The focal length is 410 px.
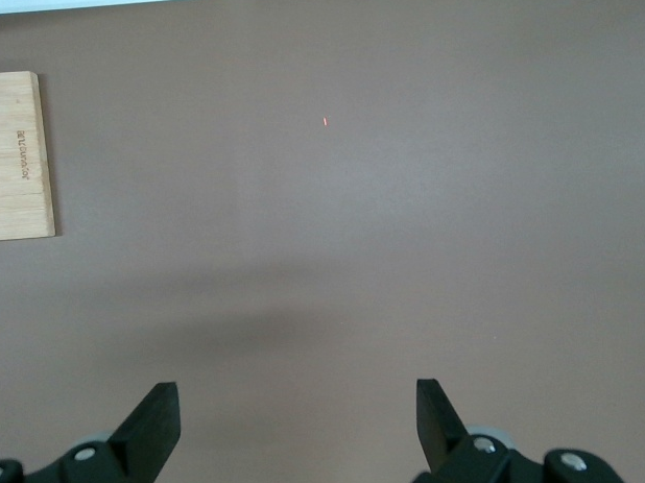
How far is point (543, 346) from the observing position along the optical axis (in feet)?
1.996

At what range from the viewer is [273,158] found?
0.593 meters

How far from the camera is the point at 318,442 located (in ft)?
2.026

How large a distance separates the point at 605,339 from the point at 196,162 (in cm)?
67.2

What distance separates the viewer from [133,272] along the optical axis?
60.3 centimetres

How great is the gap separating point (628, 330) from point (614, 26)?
451mm

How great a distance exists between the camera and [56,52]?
1.923 feet

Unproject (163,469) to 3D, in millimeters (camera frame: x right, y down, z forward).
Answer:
(-245, 352, 619)

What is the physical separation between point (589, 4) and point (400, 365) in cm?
59.8

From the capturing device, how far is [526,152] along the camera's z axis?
1.940 feet

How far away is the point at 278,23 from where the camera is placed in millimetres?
582

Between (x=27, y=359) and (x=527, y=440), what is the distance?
0.775m

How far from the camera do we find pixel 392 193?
596 millimetres

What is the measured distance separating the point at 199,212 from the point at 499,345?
0.493 metres

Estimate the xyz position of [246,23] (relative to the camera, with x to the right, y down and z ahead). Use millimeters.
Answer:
(-110, -317, 583)

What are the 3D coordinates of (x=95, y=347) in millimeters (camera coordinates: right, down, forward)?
(-343, 161, 609)

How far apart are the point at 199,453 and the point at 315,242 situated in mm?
371

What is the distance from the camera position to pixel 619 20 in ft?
1.900
